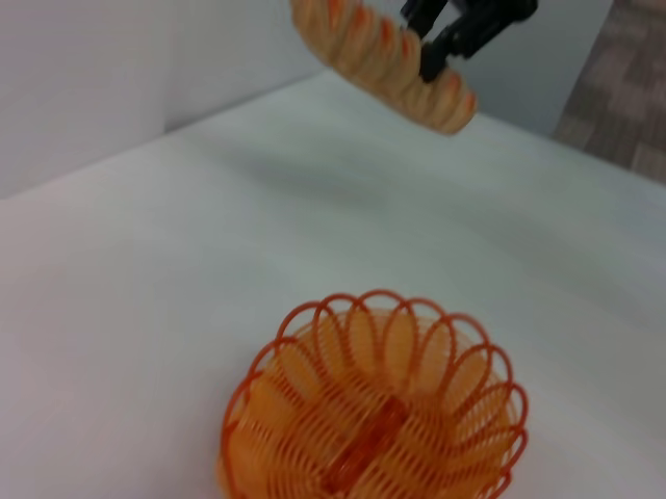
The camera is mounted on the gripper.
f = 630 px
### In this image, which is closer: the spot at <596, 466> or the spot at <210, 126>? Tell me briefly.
The spot at <596, 466>, by the look of it.

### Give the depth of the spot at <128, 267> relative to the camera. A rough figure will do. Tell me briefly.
Somewhere near 417 millimetres.

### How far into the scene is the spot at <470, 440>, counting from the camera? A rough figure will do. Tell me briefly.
It's about 333 millimetres away.

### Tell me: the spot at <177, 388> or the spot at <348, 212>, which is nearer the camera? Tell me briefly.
Going with the spot at <177, 388>.

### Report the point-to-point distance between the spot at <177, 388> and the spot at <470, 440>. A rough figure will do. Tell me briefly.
158 millimetres

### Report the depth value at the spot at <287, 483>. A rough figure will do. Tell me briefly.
It's about 295 millimetres away.

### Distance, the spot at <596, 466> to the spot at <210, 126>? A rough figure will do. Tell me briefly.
About 447 millimetres, straight-line.

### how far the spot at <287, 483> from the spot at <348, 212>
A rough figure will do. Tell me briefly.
About 288 millimetres.

